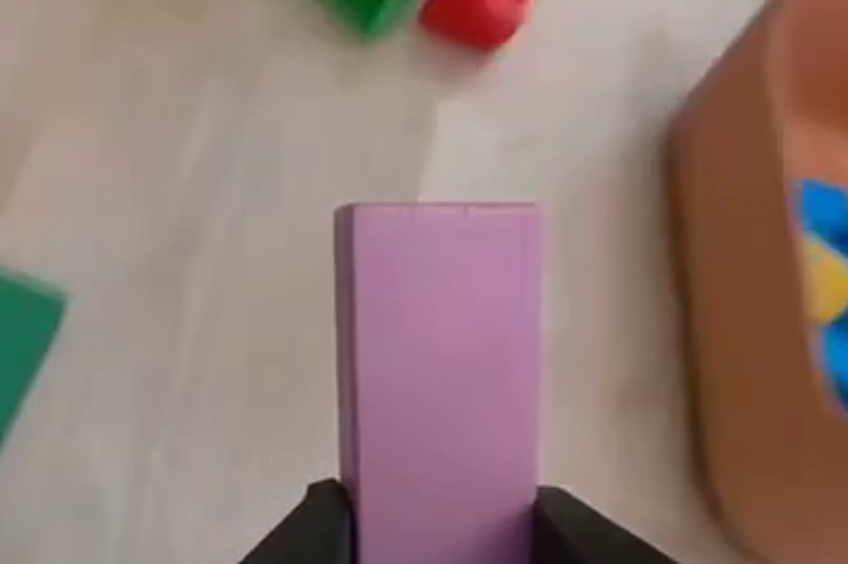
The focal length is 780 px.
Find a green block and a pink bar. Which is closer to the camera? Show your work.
Green block: at (10, 322), depth ≈ 23.3 cm
Pink bar: at (438, 260), depth ≈ 9.4 cm
Compare the depths: 9.4 < 23.3
Closer: pink bar
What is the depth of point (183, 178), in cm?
28.3
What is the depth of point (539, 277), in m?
0.10
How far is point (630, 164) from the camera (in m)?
0.37
